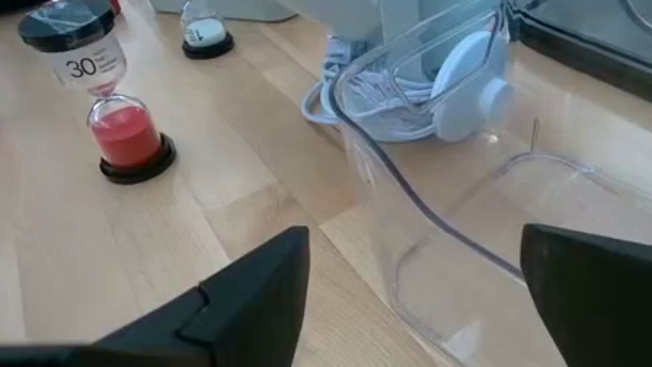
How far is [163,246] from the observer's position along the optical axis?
0.876 feet

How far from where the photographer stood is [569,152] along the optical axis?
0.280m

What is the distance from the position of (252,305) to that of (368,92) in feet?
0.741

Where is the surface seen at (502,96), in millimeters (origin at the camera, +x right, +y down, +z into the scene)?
(103, -51, 267)

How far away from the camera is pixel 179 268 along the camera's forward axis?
9.98 inches

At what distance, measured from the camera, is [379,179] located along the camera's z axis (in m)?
0.277

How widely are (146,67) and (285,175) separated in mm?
214

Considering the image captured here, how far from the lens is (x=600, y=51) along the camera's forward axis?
0.331m

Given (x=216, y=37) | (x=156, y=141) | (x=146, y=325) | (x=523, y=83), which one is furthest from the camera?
(x=216, y=37)

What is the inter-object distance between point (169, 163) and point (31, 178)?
0.091 metres

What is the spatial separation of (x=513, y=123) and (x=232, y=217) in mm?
191

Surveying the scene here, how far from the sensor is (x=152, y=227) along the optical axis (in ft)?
0.915

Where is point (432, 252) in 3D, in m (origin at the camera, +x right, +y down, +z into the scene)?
(0.054, 0.035, 0.237)

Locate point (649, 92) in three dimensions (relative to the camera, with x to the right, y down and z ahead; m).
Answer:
(0.225, -0.063, 0.305)

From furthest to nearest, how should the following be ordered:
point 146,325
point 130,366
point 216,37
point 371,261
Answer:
point 216,37 > point 371,261 > point 146,325 > point 130,366

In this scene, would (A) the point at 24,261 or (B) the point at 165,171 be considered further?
(B) the point at 165,171

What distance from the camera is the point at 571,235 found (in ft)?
0.283

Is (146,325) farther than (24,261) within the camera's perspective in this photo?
No

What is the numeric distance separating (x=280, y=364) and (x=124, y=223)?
0.733 ft

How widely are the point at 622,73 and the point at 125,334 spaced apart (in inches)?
14.29

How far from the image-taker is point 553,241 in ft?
0.284

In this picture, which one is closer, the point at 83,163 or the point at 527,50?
the point at 83,163

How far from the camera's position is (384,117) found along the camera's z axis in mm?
281
